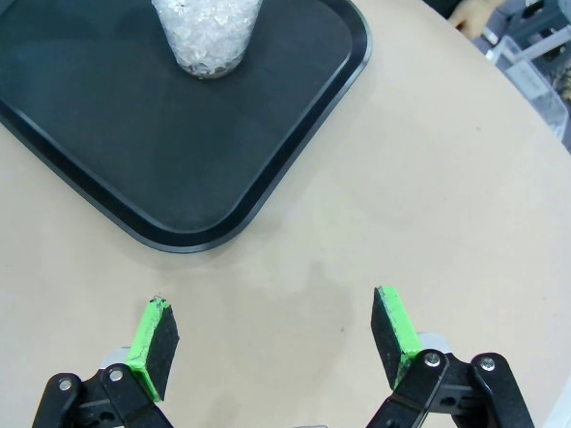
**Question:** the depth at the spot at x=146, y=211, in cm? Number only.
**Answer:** 23.5

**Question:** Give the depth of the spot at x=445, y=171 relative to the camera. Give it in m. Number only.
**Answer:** 0.284

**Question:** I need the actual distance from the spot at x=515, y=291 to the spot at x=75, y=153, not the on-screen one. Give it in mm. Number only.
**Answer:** 408

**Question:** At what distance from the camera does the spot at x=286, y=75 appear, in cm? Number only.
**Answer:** 26.2

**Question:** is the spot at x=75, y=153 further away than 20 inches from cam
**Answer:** nope

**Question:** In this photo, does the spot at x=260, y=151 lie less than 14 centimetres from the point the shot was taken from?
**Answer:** nope

